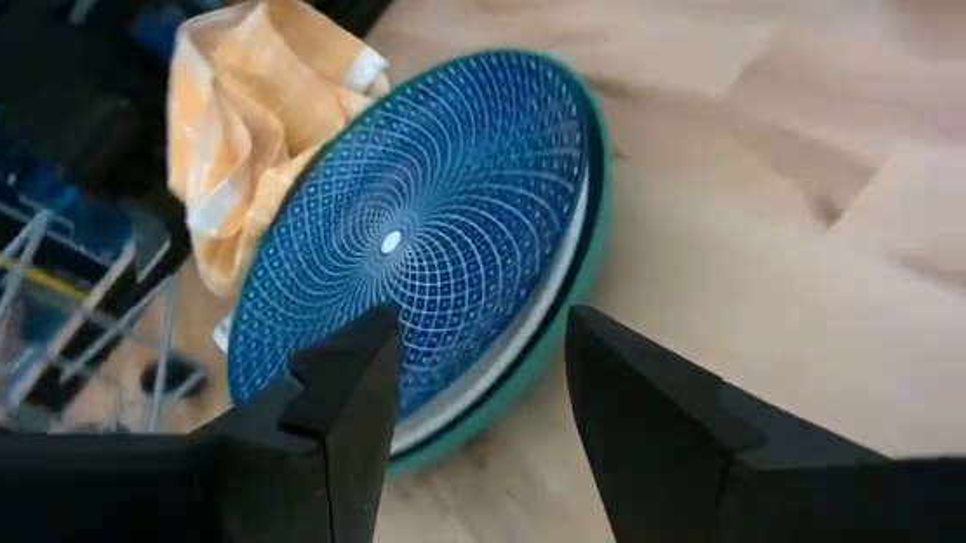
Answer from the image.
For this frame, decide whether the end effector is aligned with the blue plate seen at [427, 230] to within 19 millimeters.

nope

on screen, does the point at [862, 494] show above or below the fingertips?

In the picture, the point at [862, 494] is below the fingertips.

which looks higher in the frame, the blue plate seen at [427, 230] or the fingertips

The blue plate seen at [427, 230] is higher in the frame.

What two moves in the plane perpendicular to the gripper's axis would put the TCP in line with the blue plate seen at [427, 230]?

It's 4 millimeters to the left and 41 millimeters down in the gripper's frame.

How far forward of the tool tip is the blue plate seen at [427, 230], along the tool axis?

About 177 millimeters, forward only.

